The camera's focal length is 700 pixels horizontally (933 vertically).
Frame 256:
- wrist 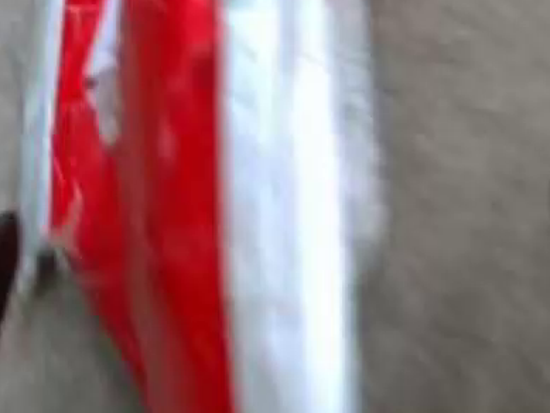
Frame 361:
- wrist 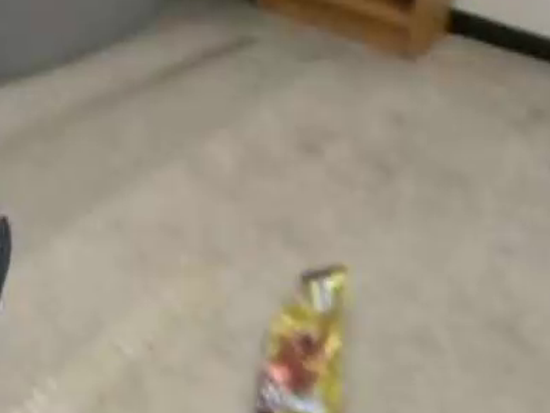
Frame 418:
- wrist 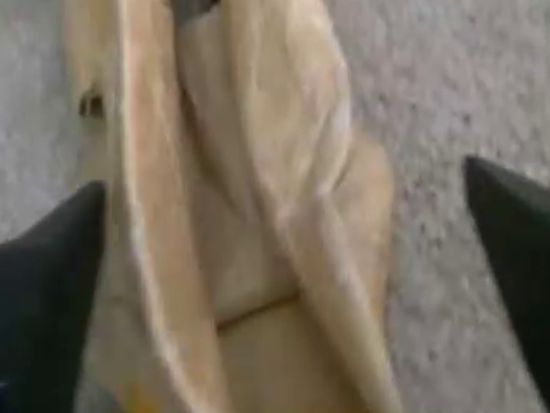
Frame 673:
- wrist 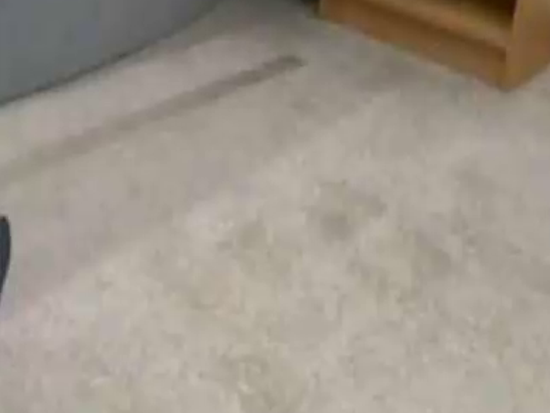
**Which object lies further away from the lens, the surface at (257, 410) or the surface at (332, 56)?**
the surface at (332, 56)

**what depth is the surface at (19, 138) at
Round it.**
The camera is 84 cm from the surface at (19, 138).

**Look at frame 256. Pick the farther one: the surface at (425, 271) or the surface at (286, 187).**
The more distant is the surface at (425, 271).

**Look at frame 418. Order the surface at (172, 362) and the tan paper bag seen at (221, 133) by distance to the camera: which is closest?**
It looks like the surface at (172, 362) is nearer.

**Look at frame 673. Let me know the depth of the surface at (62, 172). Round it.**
80 cm, roughly.

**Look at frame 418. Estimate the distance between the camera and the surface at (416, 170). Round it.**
Roughly 17 cm.

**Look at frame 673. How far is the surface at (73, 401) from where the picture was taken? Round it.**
About 54 cm.

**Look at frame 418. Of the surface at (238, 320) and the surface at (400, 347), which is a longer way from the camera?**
I think the surface at (400, 347).

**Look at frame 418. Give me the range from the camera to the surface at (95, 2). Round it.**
14 cm, roughly.

